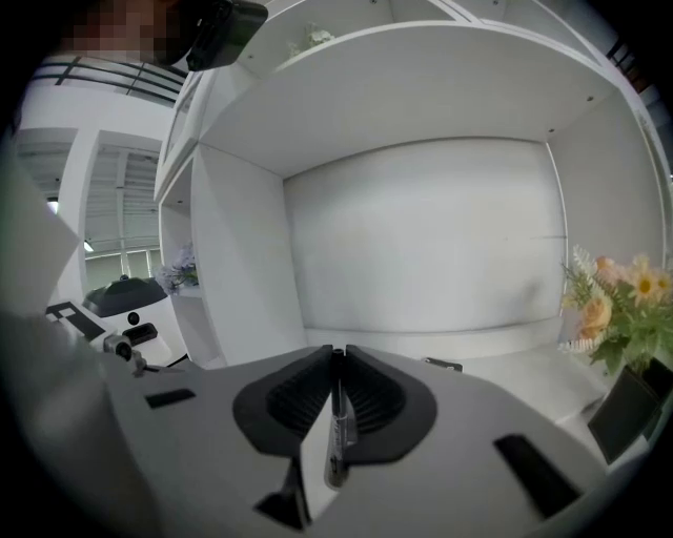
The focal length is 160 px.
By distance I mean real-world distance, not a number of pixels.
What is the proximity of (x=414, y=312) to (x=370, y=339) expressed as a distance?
0.123m

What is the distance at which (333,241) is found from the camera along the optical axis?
380mm

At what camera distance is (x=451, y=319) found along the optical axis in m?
0.305

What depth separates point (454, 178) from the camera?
26.2 centimetres

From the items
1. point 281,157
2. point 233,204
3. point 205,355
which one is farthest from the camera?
point 205,355

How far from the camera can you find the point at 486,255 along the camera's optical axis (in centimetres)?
26.2

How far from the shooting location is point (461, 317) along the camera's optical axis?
0.297 meters

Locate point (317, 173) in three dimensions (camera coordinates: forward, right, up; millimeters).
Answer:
(368, -57, 241)

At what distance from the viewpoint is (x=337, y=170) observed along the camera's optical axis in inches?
13.75

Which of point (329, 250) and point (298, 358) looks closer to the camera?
point (298, 358)

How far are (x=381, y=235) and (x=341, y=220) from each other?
101mm

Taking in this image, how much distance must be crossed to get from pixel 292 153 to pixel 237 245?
222 millimetres

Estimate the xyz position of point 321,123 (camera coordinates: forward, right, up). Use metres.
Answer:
(0.211, -0.031, 0.244)

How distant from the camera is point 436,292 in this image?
1.022ft

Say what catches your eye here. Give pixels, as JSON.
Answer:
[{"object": "thin dark pen", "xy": [338, 420]}]

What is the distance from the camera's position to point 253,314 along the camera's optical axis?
279 mm

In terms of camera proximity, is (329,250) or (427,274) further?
(329,250)

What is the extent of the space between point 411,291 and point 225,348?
376 mm
